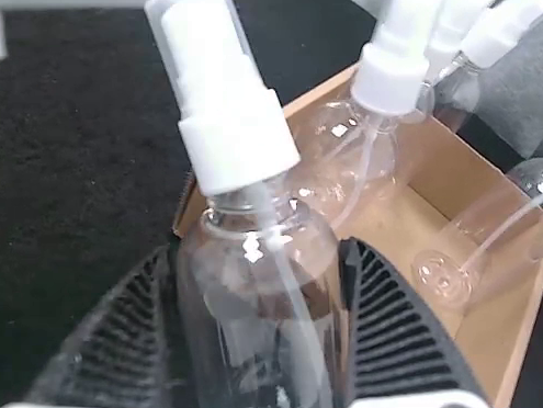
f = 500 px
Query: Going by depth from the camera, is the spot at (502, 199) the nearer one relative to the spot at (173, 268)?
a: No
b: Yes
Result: a: No
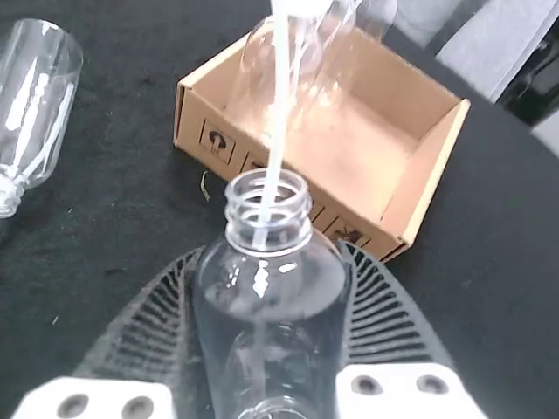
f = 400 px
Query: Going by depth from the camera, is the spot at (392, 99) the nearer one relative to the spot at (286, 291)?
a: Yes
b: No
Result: b: No
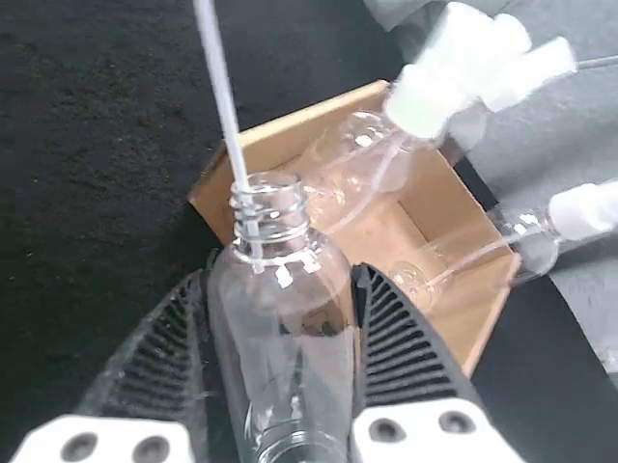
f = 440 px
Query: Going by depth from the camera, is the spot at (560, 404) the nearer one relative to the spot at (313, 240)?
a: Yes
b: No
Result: b: No
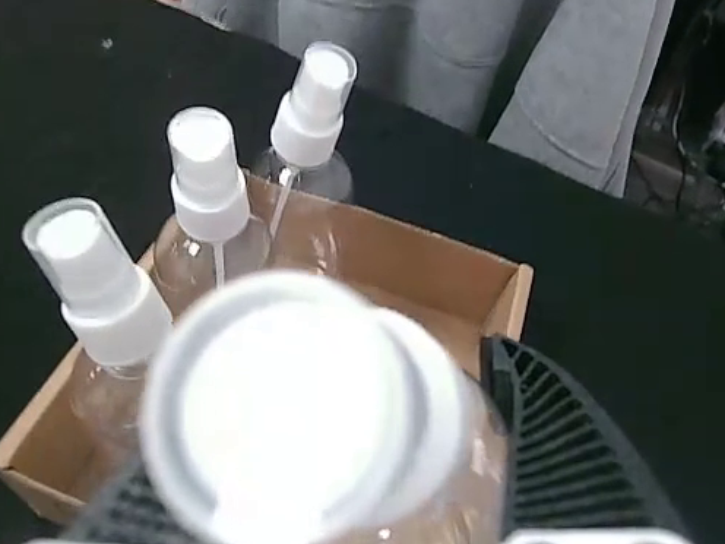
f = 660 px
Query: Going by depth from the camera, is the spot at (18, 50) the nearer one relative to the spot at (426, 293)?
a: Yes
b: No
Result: b: No
